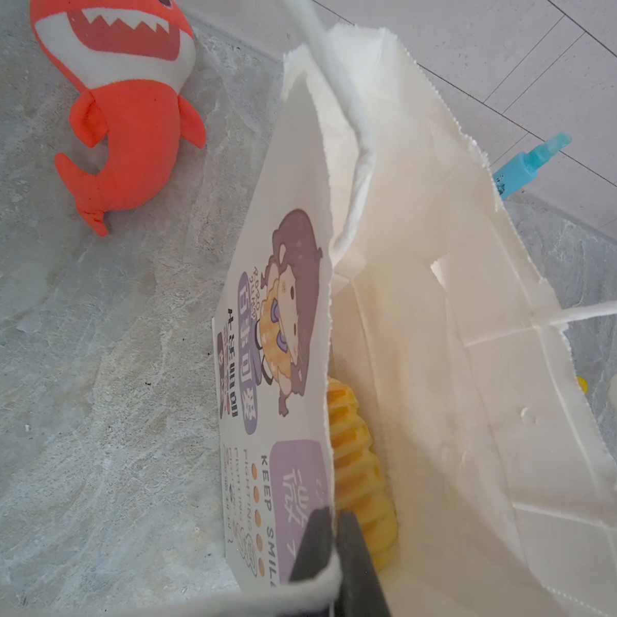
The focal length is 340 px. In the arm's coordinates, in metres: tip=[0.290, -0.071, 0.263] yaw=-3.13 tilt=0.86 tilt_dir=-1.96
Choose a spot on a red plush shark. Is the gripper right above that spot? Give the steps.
Red plush shark: pixel (122, 48)
Going straight down, the gripper lands at: (281, 501)
Gap right in the picture ~ -0.108 m
Gap up in the picture ~ 0.310 m
Picture right, in the arm's axes = (cos(yaw), sin(yaw)) = (cos(-3.13), sin(-3.13)) = (-1.000, -0.012)
Picture up, in the arm's axes = (-sin(yaw), cos(yaw)) = (0.012, -1.000)
Move = gap right * picture right + gap up * picture up = -0.108 * (-1.000, -0.012) + 0.310 * (0.012, -1.000) = (0.112, -0.309) m
New position = tip + move = (0.290, -0.071) + (0.112, -0.309) = (0.402, -0.380) m
Length of the move = sqrt(0.112**2 + (-0.309)**2) = 0.329 m
Lined up (within 0.02 m)? 0.329 >= 0.02, so no
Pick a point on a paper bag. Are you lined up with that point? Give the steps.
Paper bag: pixel (461, 444)
Going straight down, the gripper lands at: (281, 501)
Gap right in the picture ~ 0.127 m
Gap up in the picture ~ 0.017 m
Picture right, in the arm's axes = (cos(yaw), sin(yaw)) = (cos(-3.13), sin(-3.13)) = (-1.000, -0.012)
Picture up, in the arm's axes = (-sin(yaw), cos(yaw)) = (0.012, -1.000)
Move = gap right * picture right + gap up * picture up = 0.127 * (-1.000, -0.012) + 0.017 * (0.012, -1.000) = (-0.127, -0.019) m
New position = tip + move = (0.290, -0.071) + (-0.127, -0.019) = (0.163, -0.090) m
Length of the move = sqrt((-0.127)**2 + (-0.019)**2) = 0.128 m
Lined up (within 0.02 m)? 0.128 >= 0.02, so no
